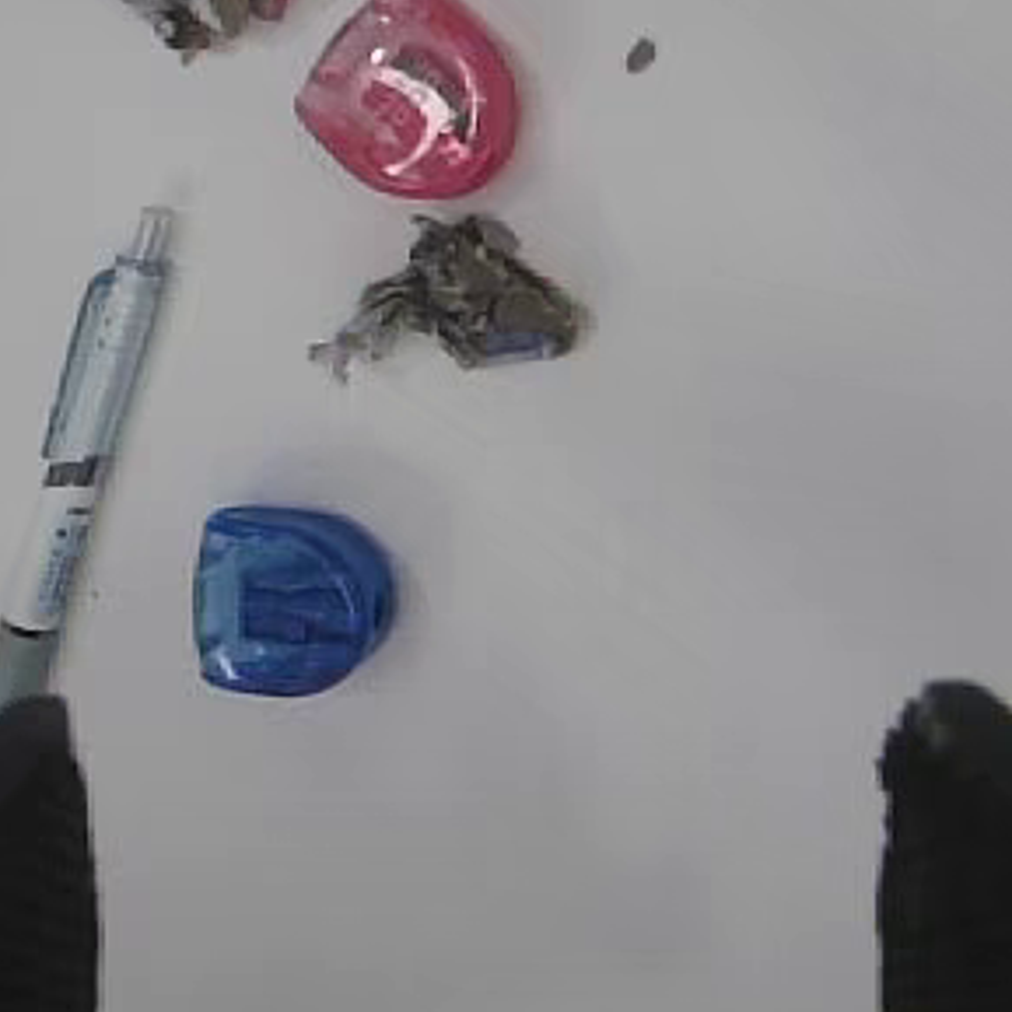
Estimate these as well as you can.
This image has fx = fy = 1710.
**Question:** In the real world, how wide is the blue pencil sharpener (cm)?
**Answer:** 4.1 centimeters

